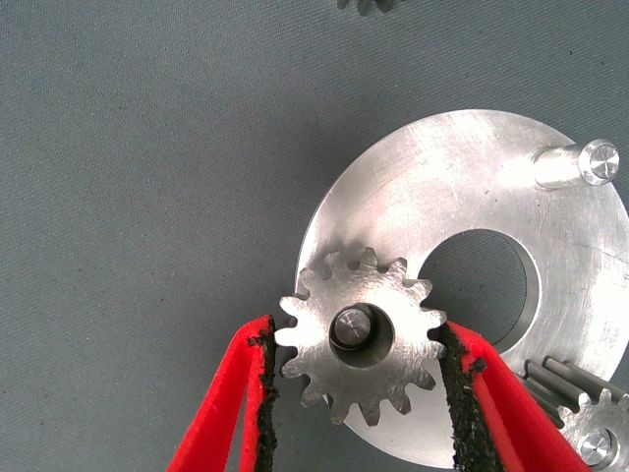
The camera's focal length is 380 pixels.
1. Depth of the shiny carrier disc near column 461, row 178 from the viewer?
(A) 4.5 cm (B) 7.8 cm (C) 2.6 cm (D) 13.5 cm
(D)
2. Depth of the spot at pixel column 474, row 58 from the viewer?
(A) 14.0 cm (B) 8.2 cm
(A)
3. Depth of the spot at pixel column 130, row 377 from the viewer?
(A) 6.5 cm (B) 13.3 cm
(B)
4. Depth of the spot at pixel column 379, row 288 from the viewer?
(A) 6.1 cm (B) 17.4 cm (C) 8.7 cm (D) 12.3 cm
(C)
